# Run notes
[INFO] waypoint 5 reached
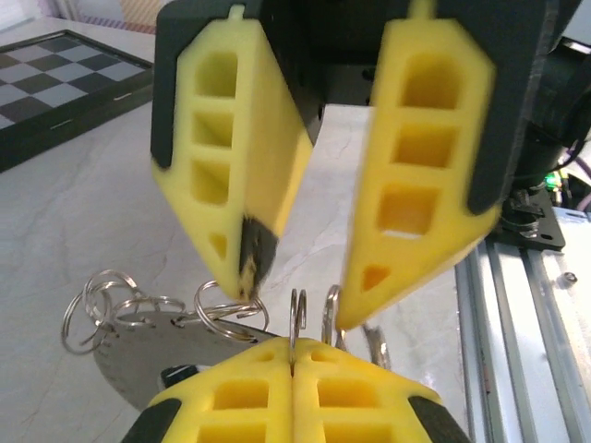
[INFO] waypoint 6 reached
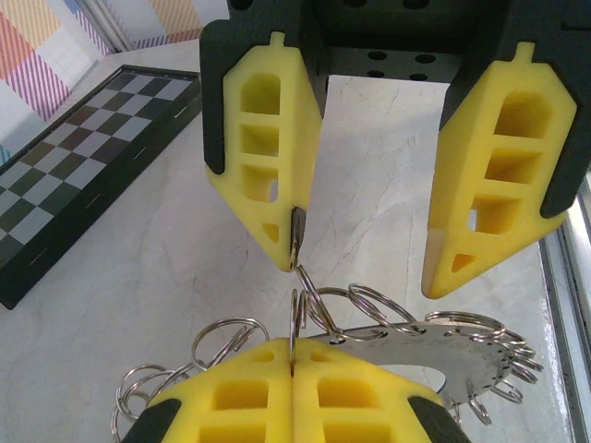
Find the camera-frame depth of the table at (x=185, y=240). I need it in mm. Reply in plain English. The depth of the table at (x=185, y=240) is 367 millimeters.
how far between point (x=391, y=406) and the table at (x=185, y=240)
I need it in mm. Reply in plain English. The Euclidean distance from point (x=391, y=406) to the table at (x=185, y=240) measures 331 millimeters.
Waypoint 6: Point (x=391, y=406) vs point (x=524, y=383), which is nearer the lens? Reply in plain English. Comparing point (x=391, y=406) and point (x=524, y=383), the smaller distance from the camera belongs to point (x=391, y=406).
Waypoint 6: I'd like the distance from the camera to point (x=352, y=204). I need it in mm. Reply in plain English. The image puts point (x=352, y=204) at a depth of 337 millimeters.
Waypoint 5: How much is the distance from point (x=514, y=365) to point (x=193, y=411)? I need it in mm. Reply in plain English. Straight-line distance, point (x=514, y=365) to point (x=193, y=411): 268 millimeters.
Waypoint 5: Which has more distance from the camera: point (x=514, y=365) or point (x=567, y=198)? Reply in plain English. Of point (x=567, y=198) and point (x=514, y=365), the more distant from the viewpoint is point (x=567, y=198).
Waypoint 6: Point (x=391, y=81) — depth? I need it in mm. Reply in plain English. From where the picture was taken, point (x=391, y=81) is about 432 millimeters away.
